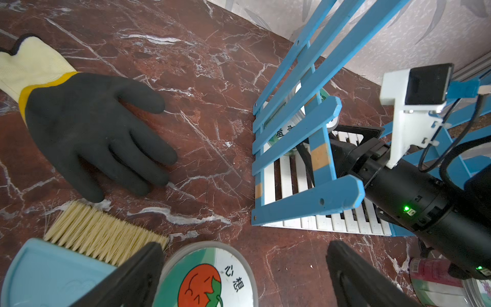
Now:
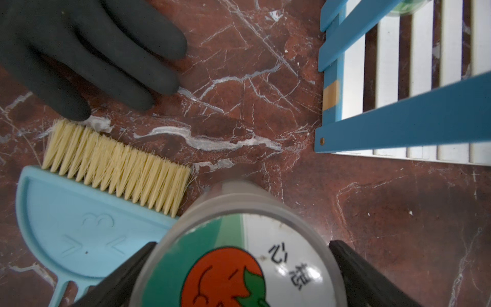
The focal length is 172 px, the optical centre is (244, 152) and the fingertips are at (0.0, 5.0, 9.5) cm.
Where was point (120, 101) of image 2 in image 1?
[124, 189]
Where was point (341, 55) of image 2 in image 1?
[262, 170]
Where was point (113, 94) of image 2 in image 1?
[125, 184]
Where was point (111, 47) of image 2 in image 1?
[130, 157]
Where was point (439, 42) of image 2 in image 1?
[310, 168]
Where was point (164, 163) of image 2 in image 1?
[150, 234]
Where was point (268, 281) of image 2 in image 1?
[223, 285]
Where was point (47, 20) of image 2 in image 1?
[95, 141]
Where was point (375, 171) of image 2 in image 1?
[287, 237]
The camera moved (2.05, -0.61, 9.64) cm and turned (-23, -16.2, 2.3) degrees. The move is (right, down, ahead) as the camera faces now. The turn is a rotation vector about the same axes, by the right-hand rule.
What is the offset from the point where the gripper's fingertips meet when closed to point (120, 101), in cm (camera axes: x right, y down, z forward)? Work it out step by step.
In image 1: (124, 189)
Lens distortion: small
Without the rotation = (124, 189) rotated by (23, 16.2, -2.3) degrees = (187, 122)
Parallax in x = 187 - 120 = 67 px
Pixels from centre = 187 - 244 = -57 px
Depth = (focal length * move right - pixels from centre * move ahead) / parallax = (172 * 2.05 - (-57) * 9.64) / 67 = (352.6 - (-549.48)) / 67 = 902.08 / 67 = 13.5 cm
Right of the camera ≈ -9.7 cm
Down from the camera ≈ -3.7 cm
From the fingertips = (right, down, depth) - fingertips = (-9.7, -3.7, 13.5) - (0.0, 5.0, 9.5) = (-9.7, -8.7, 4.0) cm
Would the fingertips close on that exact spot? no
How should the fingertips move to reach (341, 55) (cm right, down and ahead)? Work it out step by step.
In image 1: (262, 170)
Lens distortion: small, but non-square pixels can throw off triangulation
Estimated depth ≈ 14.1 cm
Right of the camera ≈ 8.0 cm
Down from the camera ≈ -7.4 cm
From the fingertips = (right, down, depth) - fingertips = (8.0, -7.4, 14.1) - (0.0, 5.0, 9.5) = (8.0, -12.4, 4.6) cm
Would the fingertips close on that exact spot? no
